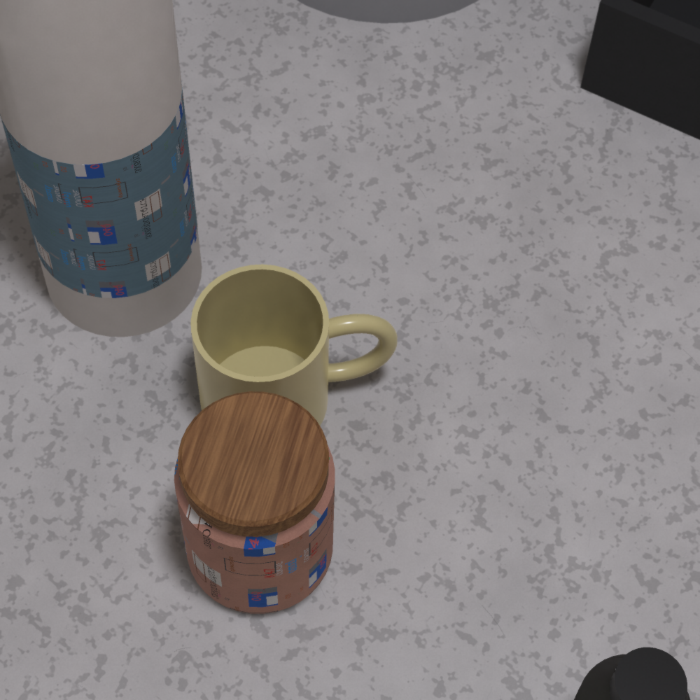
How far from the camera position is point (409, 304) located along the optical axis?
865 millimetres

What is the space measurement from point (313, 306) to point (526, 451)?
0.462ft

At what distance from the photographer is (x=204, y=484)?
68.8cm

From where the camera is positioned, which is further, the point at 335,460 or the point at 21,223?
the point at 21,223

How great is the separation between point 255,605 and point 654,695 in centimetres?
21.2

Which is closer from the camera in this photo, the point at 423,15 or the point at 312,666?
the point at 312,666

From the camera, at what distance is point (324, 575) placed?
772 millimetres

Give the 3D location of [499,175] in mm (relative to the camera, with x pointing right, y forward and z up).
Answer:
(89, 913, 104)

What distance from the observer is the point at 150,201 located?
758mm

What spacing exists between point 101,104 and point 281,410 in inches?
6.29

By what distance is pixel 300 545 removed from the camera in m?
0.71

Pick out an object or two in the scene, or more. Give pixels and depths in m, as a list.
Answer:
- jar [256, 501]: 0.684 m

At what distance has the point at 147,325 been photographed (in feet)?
2.77

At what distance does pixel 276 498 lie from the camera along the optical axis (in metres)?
0.69

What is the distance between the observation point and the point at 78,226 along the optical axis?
76.1cm

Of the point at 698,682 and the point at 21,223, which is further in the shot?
the point at 21,223

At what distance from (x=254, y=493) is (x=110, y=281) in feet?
0.57

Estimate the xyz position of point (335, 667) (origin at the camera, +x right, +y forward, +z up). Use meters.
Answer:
(-0.007, 0.756, -0.156)
